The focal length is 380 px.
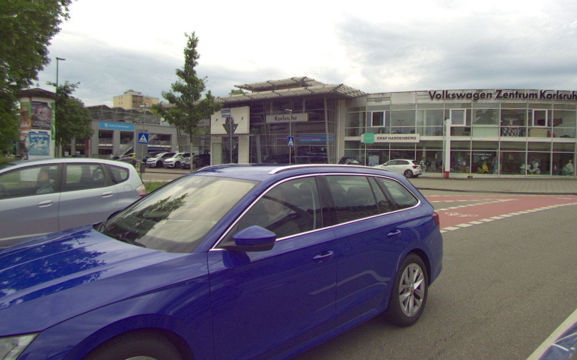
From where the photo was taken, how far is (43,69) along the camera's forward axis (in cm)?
2496

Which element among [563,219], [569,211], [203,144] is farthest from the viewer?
[203,144]

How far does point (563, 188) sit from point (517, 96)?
39.6ft

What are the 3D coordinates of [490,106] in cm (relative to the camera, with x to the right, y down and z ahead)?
(1680, -593, 3287)

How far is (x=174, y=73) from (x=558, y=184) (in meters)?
25.0

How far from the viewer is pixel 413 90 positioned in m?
34.0

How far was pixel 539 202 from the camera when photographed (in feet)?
49.4

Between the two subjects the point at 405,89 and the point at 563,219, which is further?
the point at 405,89

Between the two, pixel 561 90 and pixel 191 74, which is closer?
pixel 191 74

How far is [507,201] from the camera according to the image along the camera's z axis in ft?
51.4

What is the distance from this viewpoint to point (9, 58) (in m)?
18.3

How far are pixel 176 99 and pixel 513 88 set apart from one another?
2887 centimetres

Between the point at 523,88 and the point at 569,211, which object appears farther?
the point at 523,88

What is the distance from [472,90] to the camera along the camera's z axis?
3288 centimetres

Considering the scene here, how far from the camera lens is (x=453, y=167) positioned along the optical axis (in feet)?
114

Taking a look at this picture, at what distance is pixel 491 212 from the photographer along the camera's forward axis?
11910mm

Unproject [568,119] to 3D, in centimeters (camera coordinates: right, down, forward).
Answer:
(2456, -525, 3538)

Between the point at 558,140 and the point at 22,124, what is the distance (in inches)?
1539

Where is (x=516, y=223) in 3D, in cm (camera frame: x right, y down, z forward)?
(558, 101, 991)

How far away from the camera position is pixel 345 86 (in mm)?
31936

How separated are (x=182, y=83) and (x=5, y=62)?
11.0 meters

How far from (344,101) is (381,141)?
506 cm

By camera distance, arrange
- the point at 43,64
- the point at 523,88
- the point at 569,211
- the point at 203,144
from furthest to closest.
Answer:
the point at 203,144 > the point at 523,88 > the point at 43,64 > the point at 569,211
